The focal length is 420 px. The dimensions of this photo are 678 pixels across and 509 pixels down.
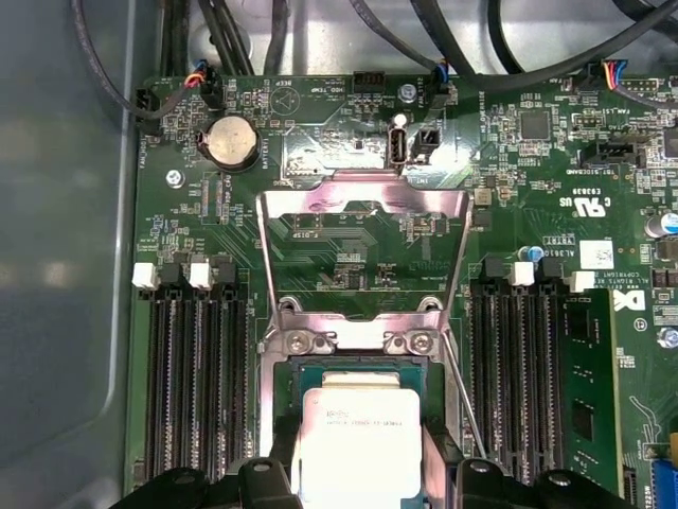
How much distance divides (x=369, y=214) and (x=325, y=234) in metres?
0.019

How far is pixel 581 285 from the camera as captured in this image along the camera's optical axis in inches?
5.69

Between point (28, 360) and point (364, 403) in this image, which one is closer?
point (28, 360)

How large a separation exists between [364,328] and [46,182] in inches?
4.47

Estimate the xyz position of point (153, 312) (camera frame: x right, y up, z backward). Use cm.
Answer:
(-7.1, -2.1, -16.2)

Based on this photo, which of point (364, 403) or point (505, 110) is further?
point (505, 110)

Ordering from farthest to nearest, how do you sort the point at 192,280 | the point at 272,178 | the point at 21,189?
the point at 272,178, the point at 192,280, the point at 21,189

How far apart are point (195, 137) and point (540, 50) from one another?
156 millimetres

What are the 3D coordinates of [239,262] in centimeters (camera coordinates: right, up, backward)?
(-3.8, -0.1, -16.7)

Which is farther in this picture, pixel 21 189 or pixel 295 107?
pixel 295 107

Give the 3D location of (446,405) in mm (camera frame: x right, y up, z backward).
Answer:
(42, -56, -159)

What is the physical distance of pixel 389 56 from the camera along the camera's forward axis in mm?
187

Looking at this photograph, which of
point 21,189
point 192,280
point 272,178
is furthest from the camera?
point 272,178

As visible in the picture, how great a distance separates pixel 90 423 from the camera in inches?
5.67

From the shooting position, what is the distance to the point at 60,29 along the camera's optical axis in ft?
0.423

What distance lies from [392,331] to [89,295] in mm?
108

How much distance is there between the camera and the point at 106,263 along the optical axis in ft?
0.505

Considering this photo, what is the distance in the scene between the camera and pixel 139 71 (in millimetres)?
174

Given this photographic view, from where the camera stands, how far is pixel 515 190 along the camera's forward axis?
6.62 inches

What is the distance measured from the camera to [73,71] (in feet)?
0.442

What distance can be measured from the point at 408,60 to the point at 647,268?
0.131 metres

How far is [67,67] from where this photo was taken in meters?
0.132

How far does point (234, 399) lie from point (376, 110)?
0.128m
